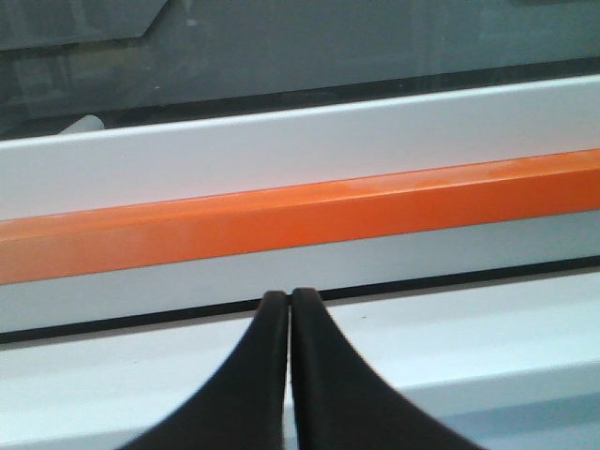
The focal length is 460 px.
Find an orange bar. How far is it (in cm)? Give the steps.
Pixel: (95, 241)
Edge pixels: (296, 186), (303, 245)
Span in the image = √((303 - 296)² + (245 - 186)²) = 59 px
True span ≈ 2.8 cm
Depth = focal length × true span / span in the image = 460 × 2.8 / 59 = 21.8 cm
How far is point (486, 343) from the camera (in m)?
0.216
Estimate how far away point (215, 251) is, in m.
0.207
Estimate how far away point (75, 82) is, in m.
0.889
